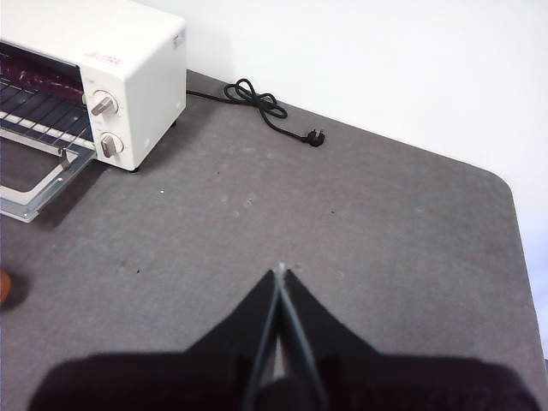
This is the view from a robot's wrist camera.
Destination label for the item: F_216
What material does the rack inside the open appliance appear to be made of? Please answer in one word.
Metal
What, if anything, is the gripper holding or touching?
The gripper does not appear to be holding or touching any object.
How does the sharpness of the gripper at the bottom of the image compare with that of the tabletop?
The gripper appears dark and blurred, whereas the tabletop is in noticeably sharper focus.
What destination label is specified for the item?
The specified destination label is F_216.
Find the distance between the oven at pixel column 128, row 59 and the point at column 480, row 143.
around 734 mm
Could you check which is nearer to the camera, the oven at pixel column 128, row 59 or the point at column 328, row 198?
the oven at pixel column 128, row 59
